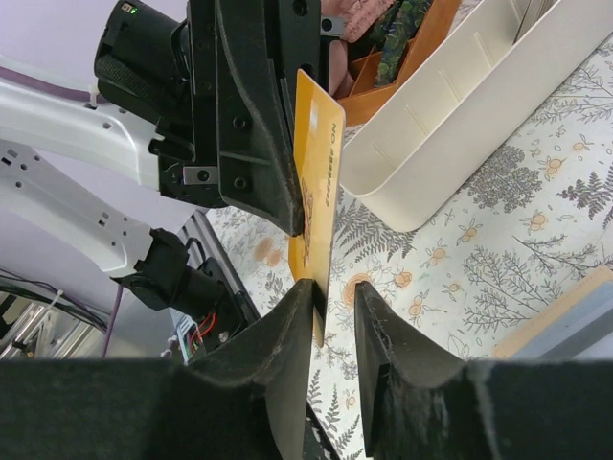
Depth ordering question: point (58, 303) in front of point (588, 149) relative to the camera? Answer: No.
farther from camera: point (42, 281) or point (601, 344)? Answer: point (42, 281)
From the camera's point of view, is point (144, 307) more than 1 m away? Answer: No.
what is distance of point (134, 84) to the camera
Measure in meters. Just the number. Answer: 0.27
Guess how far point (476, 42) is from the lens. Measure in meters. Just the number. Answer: 0.45
